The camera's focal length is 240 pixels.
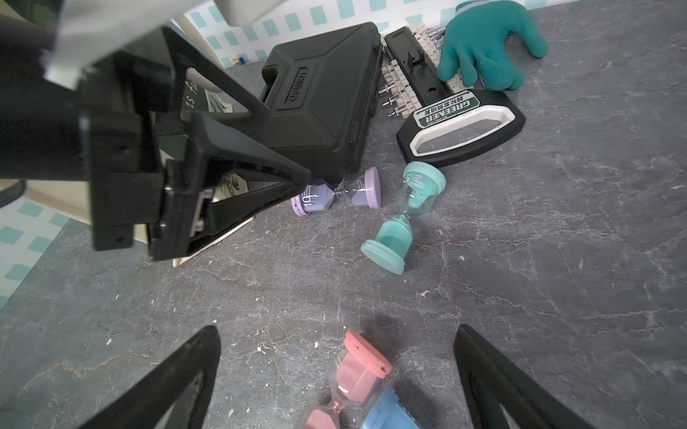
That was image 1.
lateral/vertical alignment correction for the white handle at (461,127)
Right by 14.1cm, up by 4.2cm
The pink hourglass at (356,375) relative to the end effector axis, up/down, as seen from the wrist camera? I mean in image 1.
Down by 10.2cm
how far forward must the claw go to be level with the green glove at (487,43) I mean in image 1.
30.7cm
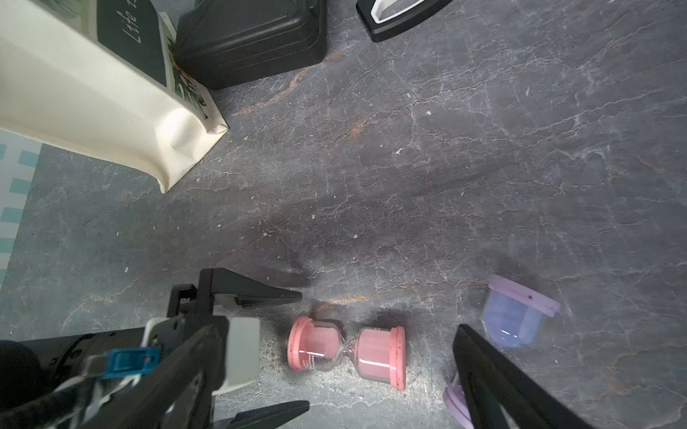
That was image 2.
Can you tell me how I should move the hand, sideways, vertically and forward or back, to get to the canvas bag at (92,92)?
Left by 24.8cm, up by 7.7cm, forward by 19.7cm
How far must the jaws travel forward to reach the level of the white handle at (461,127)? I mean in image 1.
22.9cm
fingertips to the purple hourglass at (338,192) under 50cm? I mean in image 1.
Yes
